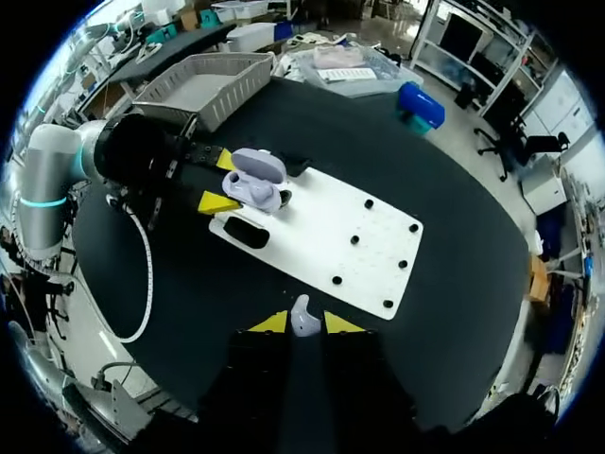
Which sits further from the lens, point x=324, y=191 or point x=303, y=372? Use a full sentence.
Of point x=303, y=372 and point x=324, y=191, the more distant from the viewpoint is point x=324, y=191.

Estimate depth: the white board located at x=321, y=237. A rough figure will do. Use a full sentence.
The distance from the camera to the white board located at x=321, y=237 is 27 centimetres.

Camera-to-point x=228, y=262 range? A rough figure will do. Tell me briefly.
The range from the camera to point x=228, y=262 is 27 centimetres.

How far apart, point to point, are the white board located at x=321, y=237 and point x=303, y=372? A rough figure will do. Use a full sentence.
The straight-line distance between the white board located at x=321, y=237 and point x=303, y=372 is 19 centimetres.

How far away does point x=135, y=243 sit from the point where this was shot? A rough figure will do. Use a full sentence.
As far as I can tell, point x=135, y=243 is 27 centimetres from the camera.

